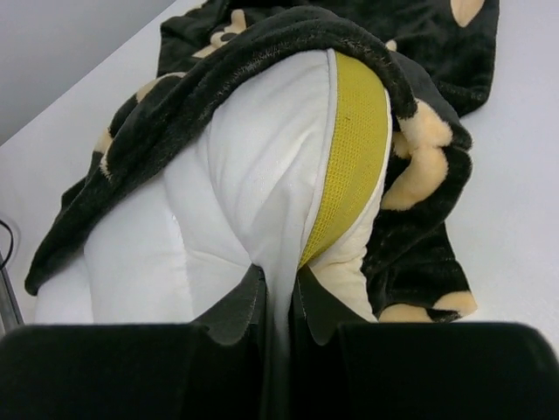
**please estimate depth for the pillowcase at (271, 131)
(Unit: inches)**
Approx. 5.3 inches.

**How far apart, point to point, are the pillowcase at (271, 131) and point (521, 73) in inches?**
Approx. 13.7 inches.

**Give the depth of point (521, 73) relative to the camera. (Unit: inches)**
Approx. 13.8 inches.

